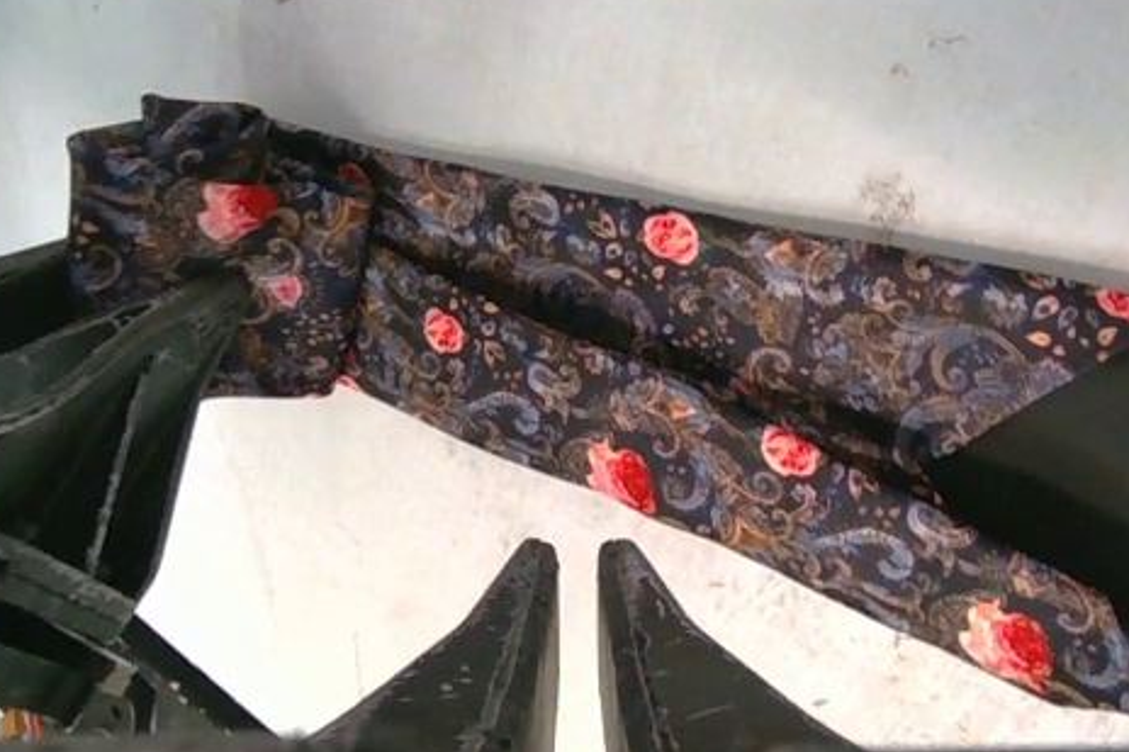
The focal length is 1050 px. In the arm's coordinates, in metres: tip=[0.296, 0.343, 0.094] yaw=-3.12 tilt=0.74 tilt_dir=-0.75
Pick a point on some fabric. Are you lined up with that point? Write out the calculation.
Fabric: at (794, 385)
Going straight down, the gripper lands at: (796, 391)
Error right in the picture ≈ -0.001 m
Error up in the picture ≈ 0.000 m
Picture right, in the arm's axes = (cos(yaw), sin(yaw)) = (cos(-3.12), sin(-3.12)) = (-1.000, -0.022)
Picture up, in the arm's axes = (-sin(yaw), cos(yaw)) = (0.022, -1.000)
Move = error right · picture right + error up · picture up = -0.001 · (-1.000, -0.022) + 0.000 · (0.022, -1.000) = (0.001, 0.000) m
Target = tip + move = (0.296, 0.343) + (0.001, 0.000) = (0.297, 0.343) m
Length of the move = √(0.001² + 0.000²) = 0.001 m
Lined up (within 0.02 m)? 0.001 < 0.02, so yes
